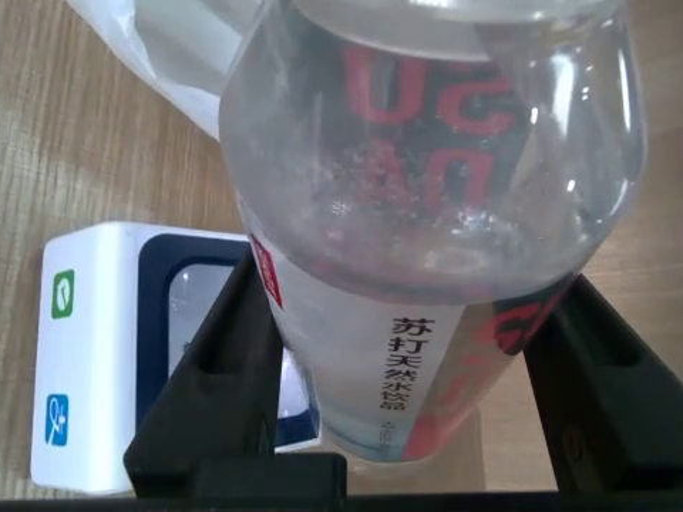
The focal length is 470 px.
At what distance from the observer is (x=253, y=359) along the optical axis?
0.280 ft

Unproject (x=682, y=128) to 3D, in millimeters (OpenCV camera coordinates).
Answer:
(194, -73, 258)

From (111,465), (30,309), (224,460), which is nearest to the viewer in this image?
(224,460)

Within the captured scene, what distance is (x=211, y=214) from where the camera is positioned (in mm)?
264

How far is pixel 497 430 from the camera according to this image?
41.6cm

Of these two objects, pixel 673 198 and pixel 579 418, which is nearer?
pixel 579 418

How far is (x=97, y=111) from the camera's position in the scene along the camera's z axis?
0.734 feet

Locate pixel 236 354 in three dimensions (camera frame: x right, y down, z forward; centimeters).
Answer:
(-1.9, 1.8, 8.7)

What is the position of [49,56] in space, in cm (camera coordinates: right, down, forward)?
(-13.0, -9.0, 21.1)

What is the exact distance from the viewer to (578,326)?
0.085m

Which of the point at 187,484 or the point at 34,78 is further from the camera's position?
the point at 34,78

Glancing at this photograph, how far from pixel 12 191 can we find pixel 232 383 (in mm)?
168

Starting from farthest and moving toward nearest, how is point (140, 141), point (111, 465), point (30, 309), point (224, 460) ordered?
point (140, 141)
point (30, 309)
point (111, 465)
point (224, 460)

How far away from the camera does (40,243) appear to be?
197 millimetres

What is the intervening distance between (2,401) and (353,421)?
151 millimetres

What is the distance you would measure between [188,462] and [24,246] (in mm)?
168

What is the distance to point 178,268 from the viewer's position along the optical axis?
0.180 m

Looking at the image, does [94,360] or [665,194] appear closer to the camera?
[94,360]

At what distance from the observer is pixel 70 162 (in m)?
0.211

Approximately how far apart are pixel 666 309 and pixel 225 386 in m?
0.284

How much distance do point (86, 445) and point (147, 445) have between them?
105 mm

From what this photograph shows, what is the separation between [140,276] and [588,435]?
0.148m

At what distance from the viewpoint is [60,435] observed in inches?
6.49
